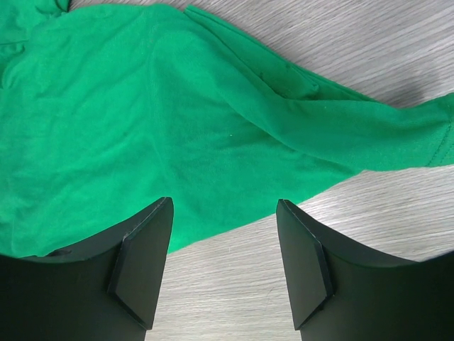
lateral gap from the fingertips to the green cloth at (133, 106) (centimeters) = left by 9.2
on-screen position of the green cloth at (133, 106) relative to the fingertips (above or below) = above
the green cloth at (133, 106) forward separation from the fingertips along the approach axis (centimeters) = 14.1
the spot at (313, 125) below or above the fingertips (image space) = above
